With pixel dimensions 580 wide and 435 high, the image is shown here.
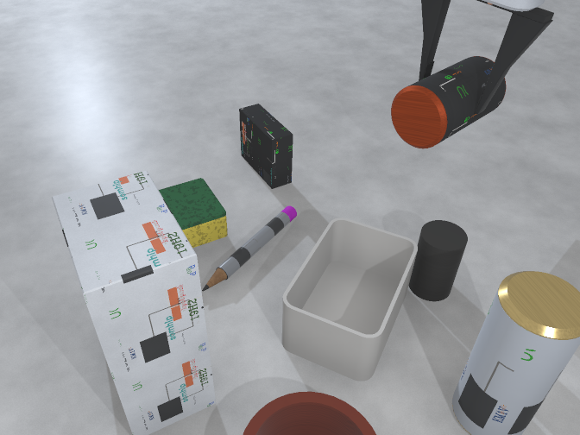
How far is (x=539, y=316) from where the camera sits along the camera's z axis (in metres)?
0.31

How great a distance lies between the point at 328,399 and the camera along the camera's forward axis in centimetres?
35.5

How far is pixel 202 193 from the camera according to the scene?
54.7 centimetres

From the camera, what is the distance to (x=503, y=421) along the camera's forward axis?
1.180ft

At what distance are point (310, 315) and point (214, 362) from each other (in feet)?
0.32

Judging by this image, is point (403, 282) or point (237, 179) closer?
point (403, 282)

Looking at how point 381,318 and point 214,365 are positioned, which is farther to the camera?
point 381,318

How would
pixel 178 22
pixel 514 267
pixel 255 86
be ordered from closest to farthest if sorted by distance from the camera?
pixel 514 267 → pixel 255 86 → pixel 178 22

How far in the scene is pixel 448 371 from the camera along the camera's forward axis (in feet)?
1.41

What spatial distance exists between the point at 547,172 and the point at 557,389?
31.9 centimetres

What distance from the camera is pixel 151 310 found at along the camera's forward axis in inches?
11.97

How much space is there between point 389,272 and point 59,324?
30.8 cm

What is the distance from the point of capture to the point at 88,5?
1.09 metres

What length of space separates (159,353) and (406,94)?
0.35 m

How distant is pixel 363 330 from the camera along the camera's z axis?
456 mm

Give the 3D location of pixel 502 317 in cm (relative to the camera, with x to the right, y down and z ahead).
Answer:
(12.8, 6.0, 31.7)

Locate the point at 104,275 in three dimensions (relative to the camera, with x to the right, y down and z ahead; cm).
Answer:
(-10.2, 3.2, 28.1)
